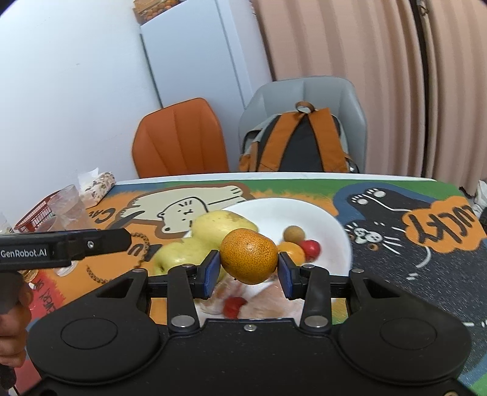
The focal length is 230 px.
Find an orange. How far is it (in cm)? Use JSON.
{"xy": [247, 253], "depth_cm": 13.0}
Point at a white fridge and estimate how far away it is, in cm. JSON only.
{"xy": [205, 50], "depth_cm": 90.2}
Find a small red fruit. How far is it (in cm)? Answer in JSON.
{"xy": [312, 248], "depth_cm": 24.3}
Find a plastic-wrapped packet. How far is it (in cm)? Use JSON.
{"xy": [229, 286], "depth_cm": 22.1}
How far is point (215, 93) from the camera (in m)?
1.02
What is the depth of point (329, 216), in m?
0.26
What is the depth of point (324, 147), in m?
0.62
